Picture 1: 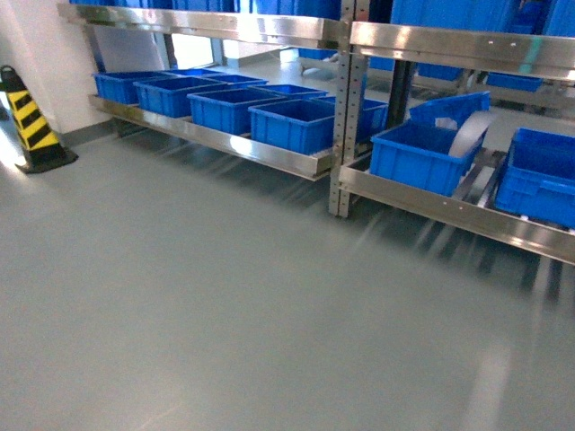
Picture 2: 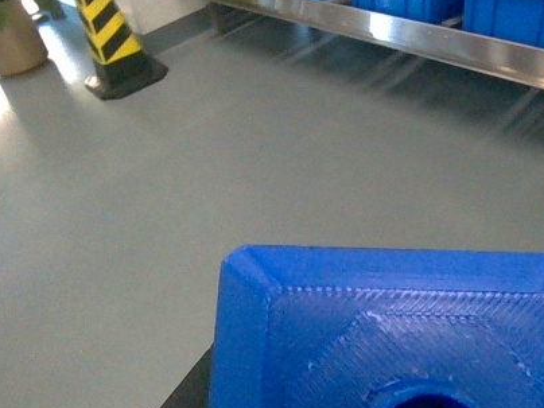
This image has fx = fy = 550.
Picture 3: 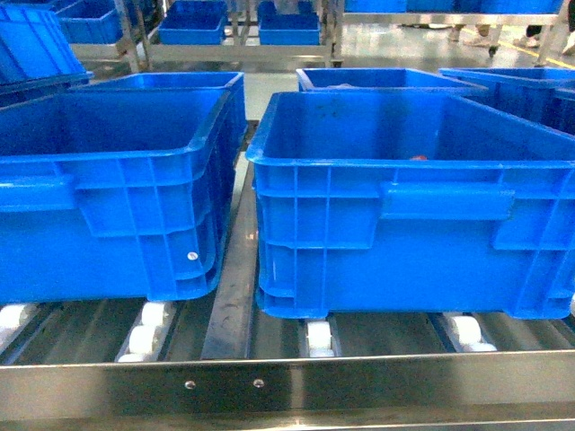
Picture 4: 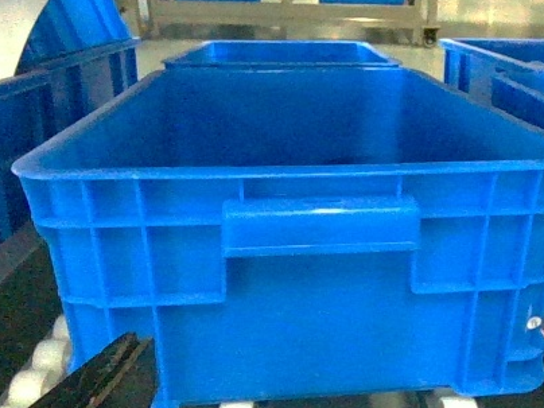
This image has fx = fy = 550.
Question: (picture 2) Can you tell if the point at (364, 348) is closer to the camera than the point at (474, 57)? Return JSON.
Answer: {"value": true}

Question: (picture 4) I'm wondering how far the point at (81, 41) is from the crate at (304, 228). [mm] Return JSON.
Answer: {"value_mm": 699}

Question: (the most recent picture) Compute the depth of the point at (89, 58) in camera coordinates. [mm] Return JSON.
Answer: {"value_mm": 854}

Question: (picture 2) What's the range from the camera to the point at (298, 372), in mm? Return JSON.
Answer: {"value_mm": 63}

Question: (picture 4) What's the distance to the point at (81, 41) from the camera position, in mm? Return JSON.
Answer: {"value_mm": 854}

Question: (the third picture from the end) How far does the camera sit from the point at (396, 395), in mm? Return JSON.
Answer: {"value_mm": 62}

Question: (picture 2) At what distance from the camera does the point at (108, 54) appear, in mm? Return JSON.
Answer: {"value_mm": 2558}

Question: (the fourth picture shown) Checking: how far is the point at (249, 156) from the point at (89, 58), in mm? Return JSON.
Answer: {"value_mm": 323}

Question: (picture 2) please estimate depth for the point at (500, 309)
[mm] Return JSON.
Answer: {"value_mm": 64}

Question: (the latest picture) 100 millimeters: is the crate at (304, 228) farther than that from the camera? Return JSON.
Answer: {"value": true}

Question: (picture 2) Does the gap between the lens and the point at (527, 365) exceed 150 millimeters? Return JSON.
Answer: {"value": false}

